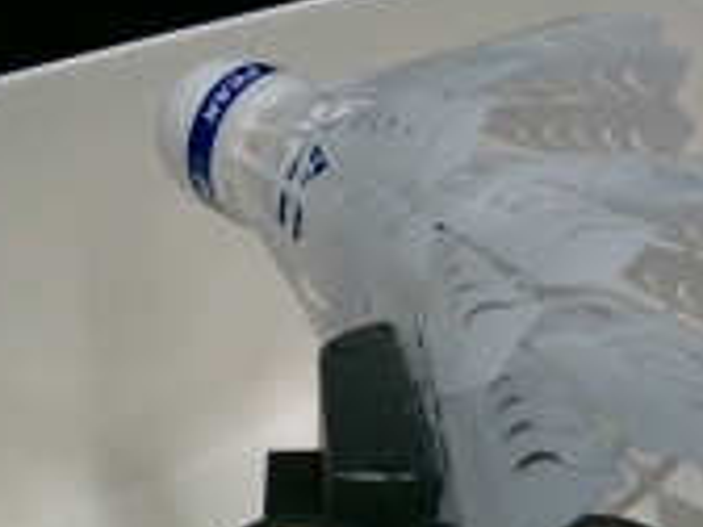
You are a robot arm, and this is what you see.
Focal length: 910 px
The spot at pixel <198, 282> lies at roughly 259 mm from the camera.
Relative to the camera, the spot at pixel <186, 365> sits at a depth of 278 mm.
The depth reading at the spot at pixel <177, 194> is 236 mm.
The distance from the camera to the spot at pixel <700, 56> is 238 mm.
